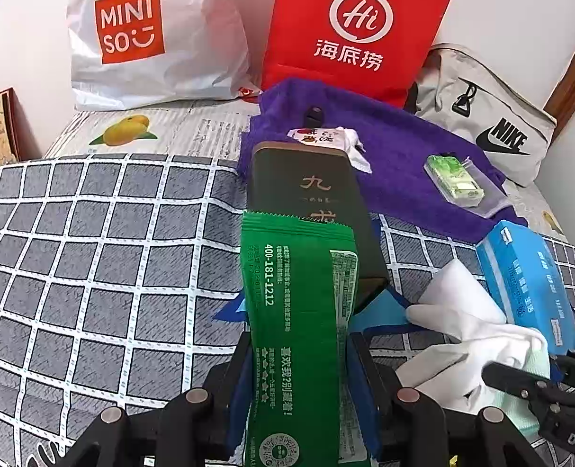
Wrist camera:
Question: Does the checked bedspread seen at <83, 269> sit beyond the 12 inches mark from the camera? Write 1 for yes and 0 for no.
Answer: 0

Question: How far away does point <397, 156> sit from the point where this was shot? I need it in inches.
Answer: 14 inches

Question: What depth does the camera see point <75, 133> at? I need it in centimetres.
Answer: 29 centimetres

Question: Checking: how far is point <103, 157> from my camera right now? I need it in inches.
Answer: 9 inches

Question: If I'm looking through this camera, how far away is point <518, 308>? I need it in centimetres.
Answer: 20 centimetres

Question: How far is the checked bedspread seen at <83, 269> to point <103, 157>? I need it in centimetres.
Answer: 11 centimetres

